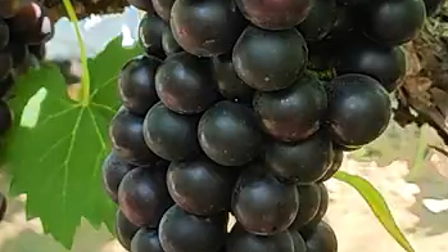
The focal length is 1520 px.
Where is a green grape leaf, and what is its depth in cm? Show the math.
Location: (62, 145)
Edge pixels: (50, 237), (113, 40)
Size in pixels = sqrt((113 - 50)^2 + (237 - 40)^2) = 207 px
Real size: about 9.9 cm
Distance = focal length * real size / size in pixels = 1520 * 9.9 / 207 = 72.7 cm
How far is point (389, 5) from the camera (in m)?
0.463
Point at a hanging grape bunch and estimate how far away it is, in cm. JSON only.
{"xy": [267, 58], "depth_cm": 44.6}
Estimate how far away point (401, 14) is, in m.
0.462
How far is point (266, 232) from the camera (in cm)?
47.3
